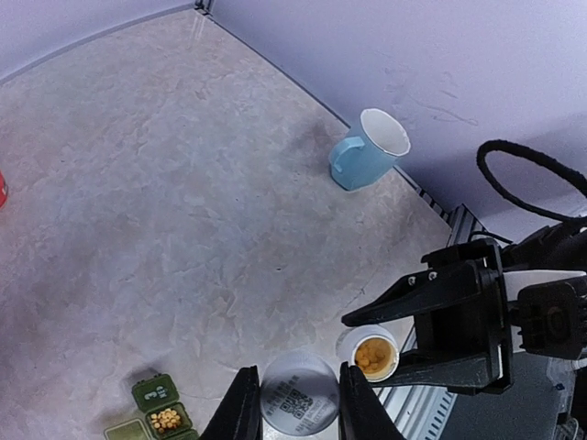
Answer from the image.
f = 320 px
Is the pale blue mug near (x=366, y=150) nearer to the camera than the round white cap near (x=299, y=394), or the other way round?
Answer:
The round white cap is closer to the camera.
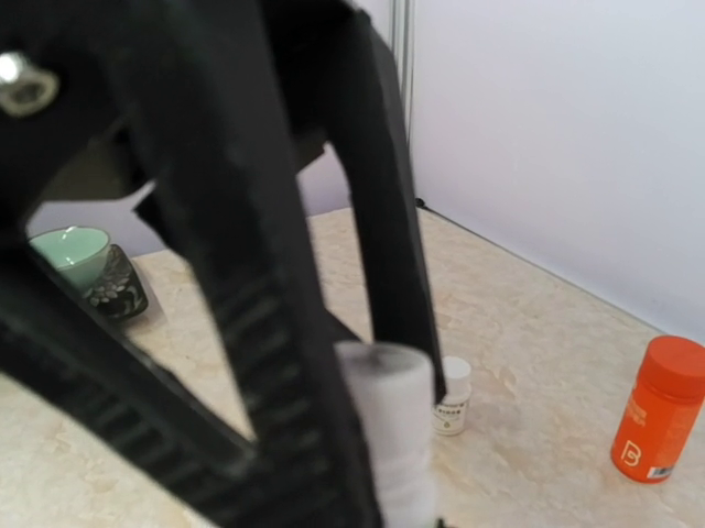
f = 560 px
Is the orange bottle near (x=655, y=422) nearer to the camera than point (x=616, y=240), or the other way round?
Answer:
The orange bottle near (x=655, y=422) is closer to the camera.
